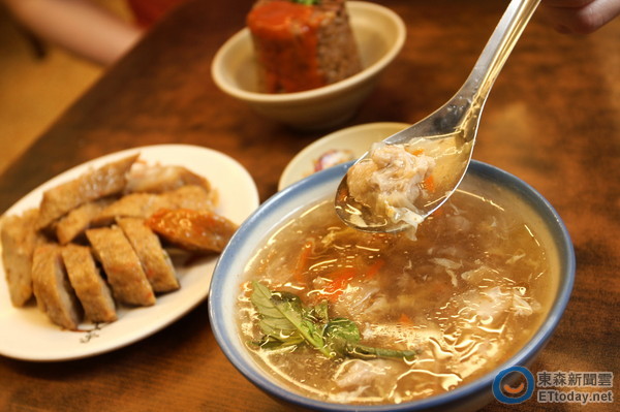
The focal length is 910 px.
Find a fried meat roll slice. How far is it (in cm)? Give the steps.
Pixel: (155, 203)
Endpoints: (93, 219), (214, 193)
Size in the image = √((214 - 93)² + (219 - 193)²) = 124 px
Physical size ≈ 6.0 cm
Depth = focal length × physical size / size in the image = 910 × 6.0 / 124 = 44.0 cm
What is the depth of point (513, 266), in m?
0.325
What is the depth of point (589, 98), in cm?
47.4
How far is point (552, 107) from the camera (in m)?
0.476
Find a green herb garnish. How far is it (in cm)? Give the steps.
Pixel: (310, 327)
Endpoints: (250, 298), (409, 358)
Size in the image = √((409 - 250)² + (358 - 298)²) = 170 px
Physical size ≈ 6.0 cm
Depth = focal length × physical size / size in the image = 910 × 6.0 / 170 = 32.1 cm
